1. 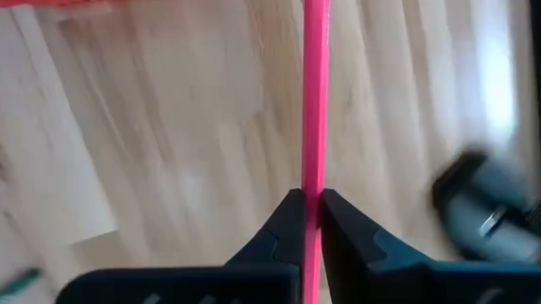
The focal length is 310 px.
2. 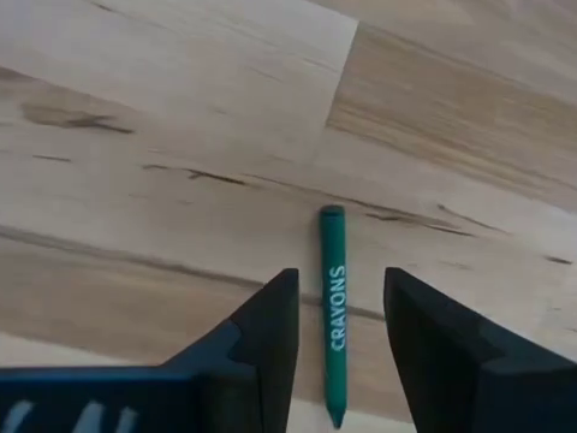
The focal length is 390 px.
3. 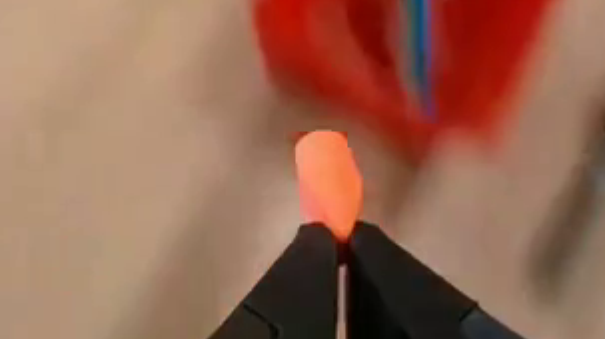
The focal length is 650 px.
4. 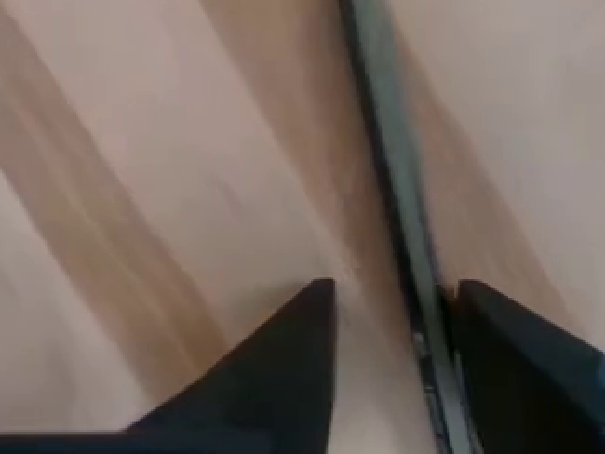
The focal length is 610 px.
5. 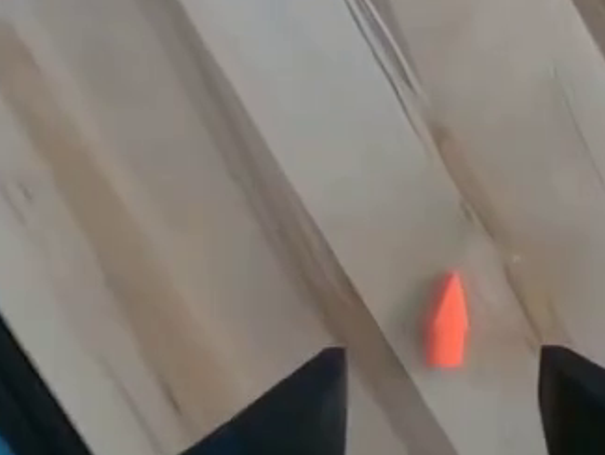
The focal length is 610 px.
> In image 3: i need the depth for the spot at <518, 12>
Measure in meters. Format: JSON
{"estimate_m": 0.311}
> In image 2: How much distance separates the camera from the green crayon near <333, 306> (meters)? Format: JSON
{"estimate_m": 0.134}
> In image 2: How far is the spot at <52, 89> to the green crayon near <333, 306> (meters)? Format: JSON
{"estimate_m": 0.111}
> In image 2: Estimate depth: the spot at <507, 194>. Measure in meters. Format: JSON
{"estimate_m": 0.129}
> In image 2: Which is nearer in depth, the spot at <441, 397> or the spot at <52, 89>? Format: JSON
{"estimate": "spot at <441, 397>"}
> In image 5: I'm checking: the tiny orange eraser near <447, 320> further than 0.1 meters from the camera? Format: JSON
{"estimate": true}
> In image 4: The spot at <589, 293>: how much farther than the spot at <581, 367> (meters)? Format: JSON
{"estimate_m": 0.037}
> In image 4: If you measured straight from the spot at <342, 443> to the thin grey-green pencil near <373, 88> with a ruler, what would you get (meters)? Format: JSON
{"estimate_m": 0.064}
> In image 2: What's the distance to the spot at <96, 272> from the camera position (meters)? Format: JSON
{"estimate_m": 0.136}
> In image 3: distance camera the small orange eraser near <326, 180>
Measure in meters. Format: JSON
{"estimate_m": 0.111}
